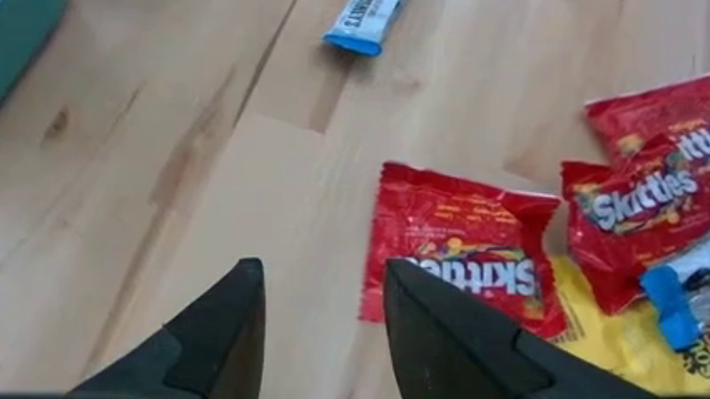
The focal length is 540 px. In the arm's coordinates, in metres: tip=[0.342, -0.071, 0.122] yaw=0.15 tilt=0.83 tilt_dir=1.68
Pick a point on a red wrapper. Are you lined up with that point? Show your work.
Red wrapper: pixel (463, 226)
Spot straight below the gripper: (288, 375)
Offset right in the image ~ 0.073 m
Offset up in the image ~ 0.058 m
Image right, in the arm's axes = (cos(yaw), sin(yaw)) = (cos(0.15), sin(0.15)) = (0.989, 0.149)
Image up, in the arm's axes = (-sin(yaw), cos(yaw)) = (-0.149, 0.989)
Move = offset right * image right + offset up * image up = 0.073 * (0.989, 0.149) + 0.058 * (-0.149, 0.989) = (0.064, 0.068) m
New position = tip + move = (0.342, -0.071) + (0.064, 0.068) = (0.406, -0.003) m
Length of the move = sqrt(0.064**2 + 0.068**2) = 0.093 m
Lined up (within 0.02 m)? 0.093 >= 0.02, so no
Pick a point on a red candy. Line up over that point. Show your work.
Red candy: pixel (645, 207)
Spot straight below the gripper: (288, 375)
Offset right in the image ~ 0.155 m
Offset up in the image ~ 0.067 m
Image right, in the arm's axes = (cos(yaw), sin(yaw)) = (cos(0.15), sin(0.15)) = (0.989, 0.149)
Image up, in the arm's axes = (-sin(yaw), cos(yaw)) = (-0.149, 0.989)
Move = offset right * image right + offset up * image up = 0.155 * (0.989, 0.149) + 0.067 * (-0.149, 0.989) = (0.143, 0.089) m
New position = tip + move = (0.342, -0.071) + (0.143, 0.089) = (0.485, 0.018) m
Length of the move = sqrt(0.143**2 + 0.089**2) = 0.168 m
Lined up before moving (within 0.02 m)? 0.168 >= 0.02, so no
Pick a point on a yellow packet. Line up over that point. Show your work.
Yellow packet: pixel (615, 341)
Spot straight below the gripper: (288, 375)
Offset right in the image ~ 0.131 m
Offset up in the image ~ 0.011 m
Image right, in the arm's axes = (cos(yaw), sin(yaw)) = (cos(0.15), sin(0.15)) = (0.989, 0.149)
Image up, in the arm's axes = (-sin(yaw), cos(yaw)) = (-0.149, 0.989)
Move = offset right * image right + offset up * image up = 0.131 * (0.989, 0.149) + 0.011 * (-0.149, 0.989) = (0.128, 0.030) m
New position = tip + move = (0.342, -0.071) + (0.128, 0.030) = (0.470, -0.041) m
Length of the move = sqrt(0.128**2 + 0.030**2) = 0.131 m
Lined up before moving (within 0.02 m)? 0.131 >= 0.02, so no
